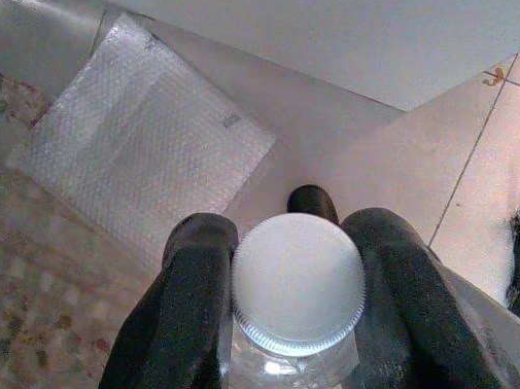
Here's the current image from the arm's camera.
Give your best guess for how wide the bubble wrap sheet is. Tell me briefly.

I'd estimate 12.2 inches.

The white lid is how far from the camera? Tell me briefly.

Depth: 3.3 inches.

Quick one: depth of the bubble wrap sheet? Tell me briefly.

It's roughly 25.0 inches from the lens.

